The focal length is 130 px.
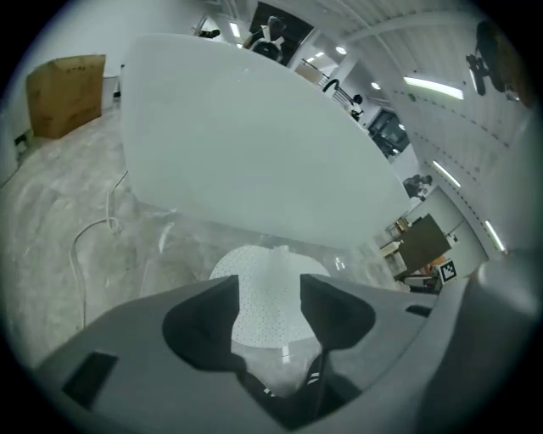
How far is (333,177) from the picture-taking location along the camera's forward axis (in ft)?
1.649

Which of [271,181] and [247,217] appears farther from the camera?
[247,217]

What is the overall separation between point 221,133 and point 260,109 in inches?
5.28

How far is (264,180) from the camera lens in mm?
477

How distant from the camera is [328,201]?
1.963ft

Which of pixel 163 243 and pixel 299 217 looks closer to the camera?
pixel 163 243

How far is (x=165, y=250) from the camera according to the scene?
1.259 feet

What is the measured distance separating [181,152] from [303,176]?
448mm

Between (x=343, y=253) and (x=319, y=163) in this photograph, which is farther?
(x=343, y=253)

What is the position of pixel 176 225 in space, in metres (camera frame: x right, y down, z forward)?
(-0.394, 0.053, 0.466)

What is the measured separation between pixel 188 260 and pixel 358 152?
2.578 ft

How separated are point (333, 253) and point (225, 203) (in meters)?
0.850

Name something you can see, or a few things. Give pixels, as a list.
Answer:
- cardboard box (66, 93)
- mat (262, 262)

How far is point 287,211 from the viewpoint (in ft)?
2.011

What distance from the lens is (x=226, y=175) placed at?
43.9 cm

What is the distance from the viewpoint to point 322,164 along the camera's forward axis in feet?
1.489

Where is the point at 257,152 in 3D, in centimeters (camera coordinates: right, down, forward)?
(-4.1, -20.2, 39.7)

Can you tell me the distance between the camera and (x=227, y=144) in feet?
1.193
